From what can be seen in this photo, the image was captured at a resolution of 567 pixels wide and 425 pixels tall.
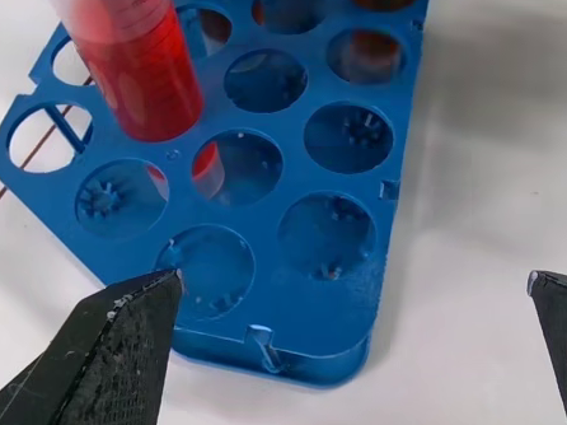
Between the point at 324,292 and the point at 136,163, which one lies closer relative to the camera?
the point at 324,292

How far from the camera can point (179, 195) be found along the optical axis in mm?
153

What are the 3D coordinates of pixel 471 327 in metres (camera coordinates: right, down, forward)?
(0.066, 0.041, 0.172)

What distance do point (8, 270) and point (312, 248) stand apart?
12.4 cm

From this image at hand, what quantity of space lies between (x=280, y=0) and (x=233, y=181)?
7.2 centimetres

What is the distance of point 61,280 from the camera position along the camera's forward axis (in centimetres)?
19.6

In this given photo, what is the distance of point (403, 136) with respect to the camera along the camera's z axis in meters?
0.160

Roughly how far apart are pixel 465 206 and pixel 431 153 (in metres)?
0.028

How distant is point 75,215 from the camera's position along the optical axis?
0.512 ft

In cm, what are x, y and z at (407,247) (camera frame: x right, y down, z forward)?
(4.7, 1.3, 18.9)

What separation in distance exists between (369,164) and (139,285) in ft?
0.343

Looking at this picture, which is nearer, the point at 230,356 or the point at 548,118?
the point at 230,356

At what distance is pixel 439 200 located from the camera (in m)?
0.198

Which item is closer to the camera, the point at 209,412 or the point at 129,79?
the point at 129,79

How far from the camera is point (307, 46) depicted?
0.179 metres

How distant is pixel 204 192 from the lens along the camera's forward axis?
0.575 feet

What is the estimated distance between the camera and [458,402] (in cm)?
16.0
